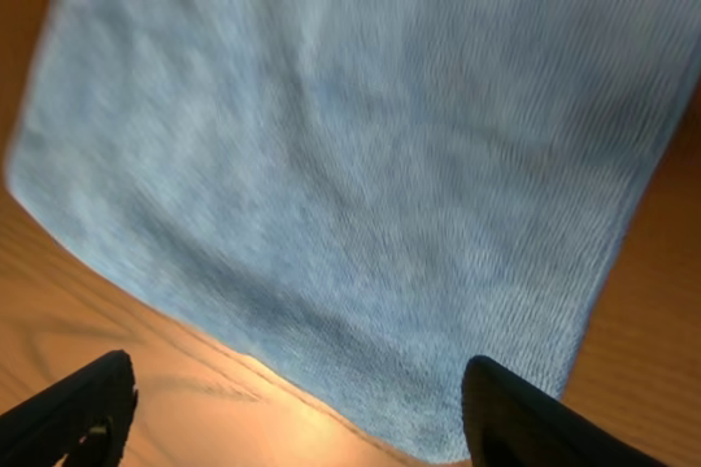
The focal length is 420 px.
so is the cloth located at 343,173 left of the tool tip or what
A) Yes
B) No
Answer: B) No
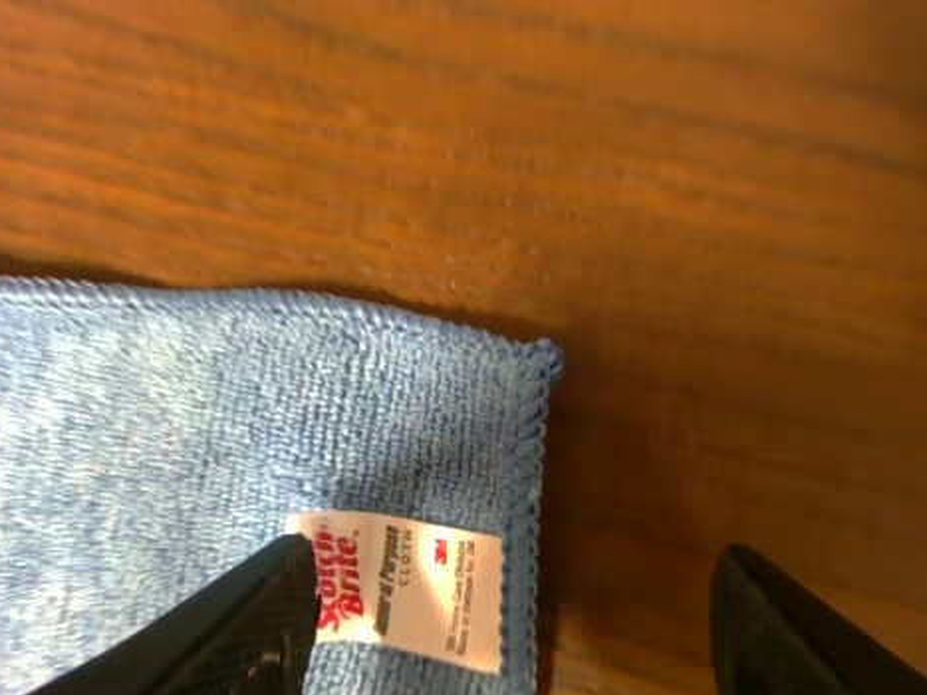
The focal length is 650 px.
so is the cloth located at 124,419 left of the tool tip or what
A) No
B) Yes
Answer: B) Yes
